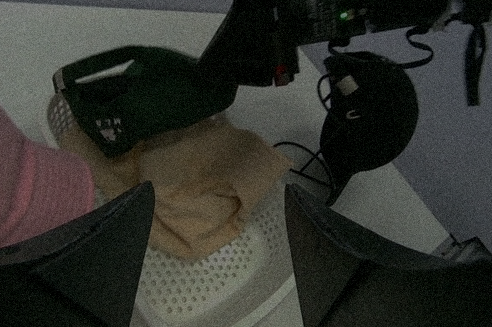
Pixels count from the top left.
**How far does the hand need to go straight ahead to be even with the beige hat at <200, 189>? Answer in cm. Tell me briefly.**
14 cm or so.

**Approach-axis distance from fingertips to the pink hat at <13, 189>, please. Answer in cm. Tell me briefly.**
Roughly 4 cm.

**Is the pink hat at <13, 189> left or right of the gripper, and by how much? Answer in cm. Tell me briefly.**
15 cm to the left.

